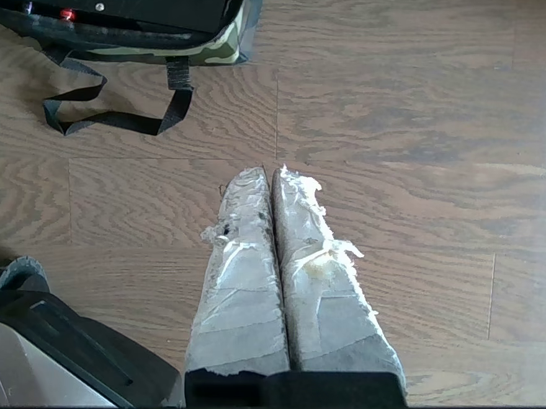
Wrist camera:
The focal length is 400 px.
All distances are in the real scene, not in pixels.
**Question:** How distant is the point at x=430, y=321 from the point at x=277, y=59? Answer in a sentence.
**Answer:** A straight line from the point at x=277, y=59 to the point at x=430, y=321 would be 43.8 cm long.

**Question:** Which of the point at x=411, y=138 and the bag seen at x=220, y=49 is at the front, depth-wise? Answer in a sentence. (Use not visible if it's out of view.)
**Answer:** For the point at x=411, y=138 versus the bag seen at x=220, y=49, closer to the camera is the bag seen at x=220, y=49.

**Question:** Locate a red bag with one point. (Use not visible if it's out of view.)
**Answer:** not visible

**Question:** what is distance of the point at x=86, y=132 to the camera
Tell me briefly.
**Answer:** The scene depth at the point at x=86, y=132 is 54.7 cm.

